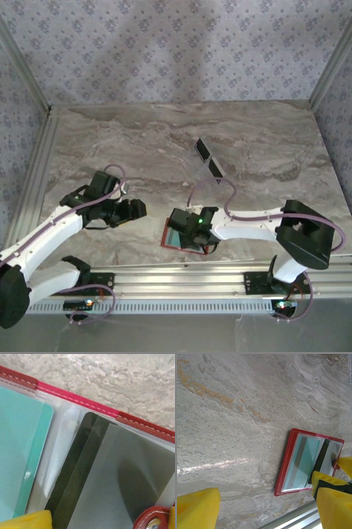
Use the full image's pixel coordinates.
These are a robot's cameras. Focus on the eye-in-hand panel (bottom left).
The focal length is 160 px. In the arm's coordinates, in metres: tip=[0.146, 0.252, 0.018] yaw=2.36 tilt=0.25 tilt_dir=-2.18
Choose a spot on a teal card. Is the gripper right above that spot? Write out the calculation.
Teal card: pixel (2, 450)
Where the gripper would land: (110, 516)
Offset right in the image ≈ -0.054 m
Offset up in the image ≈ 0.039 m
Image right, in the arm's axes = (cos(yaw), sin(yaw)) = (cos(2.36), sin(2.36)) = (-0.710, 0.704)
Image up, in the arm's axes = (-sin(yaw), cos(yaw)) = (-0.704, -0.710)
Move = offset right × image right + offset up × image up = -0.054 × (-0.710, 0.704) + 0.039 × (-0.704, -0.710) = (0.011, -0.066) m
Goal = tip + move = (0.146, 0.252) + (0.011, -0.066) = (0.157, 0.186) m
Distance to move = √(0.011² + (-0.066)²) = 0.067 m
Lined up (within 0.02 m)? 0.067 ≥ 0.02, so no
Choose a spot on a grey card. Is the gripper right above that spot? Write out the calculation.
Grey card: pixel (116, 479)
Where the gripper would land: (110, 516)
Offset right in the image ≈ 0.004 m
Offset up in the image ≈ 0.023 m
Image right, in the arm's axes = (cos(yaw), sin(yaw)) = (cos(2.36), sin(2.36)) = (-0.710, 0.704)
Image up, in the arm's axes = (-sin(yaw), cos(yaw)) = (-0.704, -0.710)
Move = offset right × image right + offset up × image up = 0.004 × (-0.710, 0.704) + 0.023 × (-0.704, -0.710) = (-0.019, -0.014) m
Goal = tip + move = (0.146, 0.252) + (-0.019, -0.014) = (0.127, 0.238) m
Distance to move = √((-0.019)² + (-0.014)²) = 0.024 m
Lined up (within 0.02 m)? 0.024 ≥ 0.02, so no
